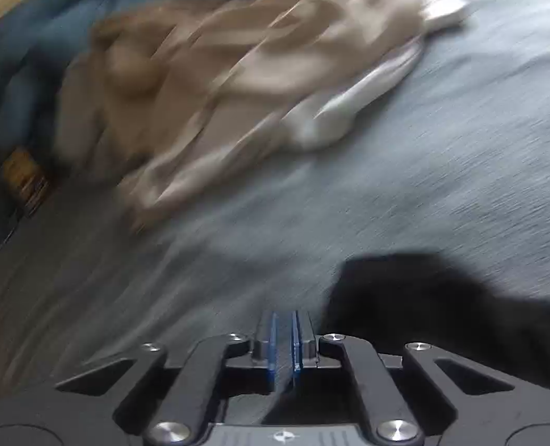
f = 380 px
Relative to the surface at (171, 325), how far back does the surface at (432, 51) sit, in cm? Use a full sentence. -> The distance from the camera to the surface at (432, 51) minus the distance to the surface at (171, 325) comes out to 4.4cm.
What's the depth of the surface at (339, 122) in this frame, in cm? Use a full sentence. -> The estimated depth of the surface at (339, 122) from the camera is 25.4cm.
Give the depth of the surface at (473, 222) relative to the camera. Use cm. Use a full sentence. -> Looking through the camera, the surface at (473, 222) is about 16.4cm away.
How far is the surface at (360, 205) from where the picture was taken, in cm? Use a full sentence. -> The depth of the surface at (360, 205) is 20.6cm.
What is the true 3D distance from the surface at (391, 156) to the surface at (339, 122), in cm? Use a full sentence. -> The vector from the surface at (391, 156) to the surface at (339, 122) has a length of 5.2cm.
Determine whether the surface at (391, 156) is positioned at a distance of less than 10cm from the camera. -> no
